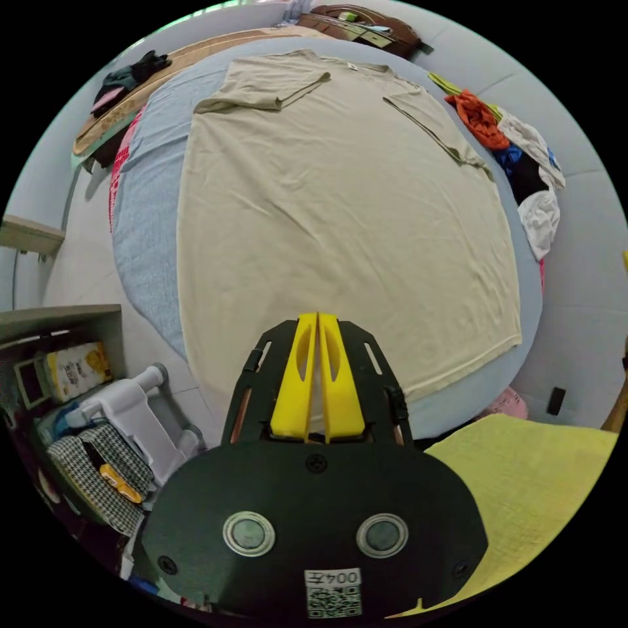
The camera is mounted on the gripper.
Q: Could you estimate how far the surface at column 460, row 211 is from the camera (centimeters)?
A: 24.2
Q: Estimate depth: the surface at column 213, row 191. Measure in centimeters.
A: 16.6
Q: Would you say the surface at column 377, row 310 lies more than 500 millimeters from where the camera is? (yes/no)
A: no
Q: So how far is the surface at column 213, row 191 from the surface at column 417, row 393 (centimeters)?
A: 38.6
